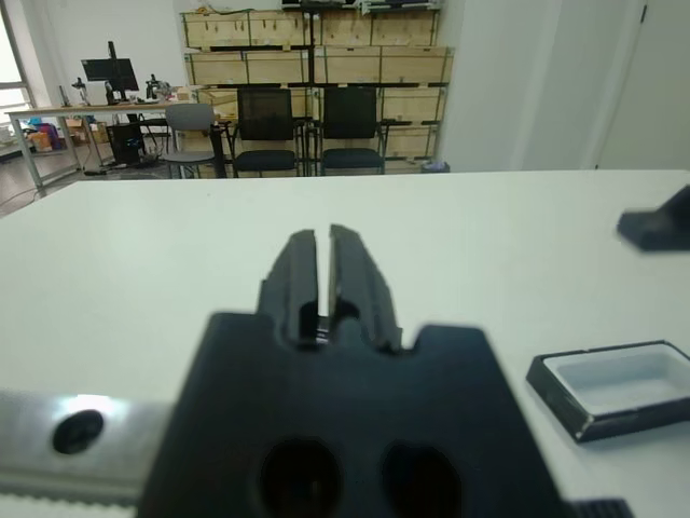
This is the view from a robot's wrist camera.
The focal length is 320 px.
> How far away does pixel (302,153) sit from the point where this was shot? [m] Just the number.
2.95
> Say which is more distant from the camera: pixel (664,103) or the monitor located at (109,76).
monitor located at (109,76)
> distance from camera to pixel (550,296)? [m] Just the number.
0.31
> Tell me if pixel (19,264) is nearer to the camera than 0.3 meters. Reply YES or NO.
NO
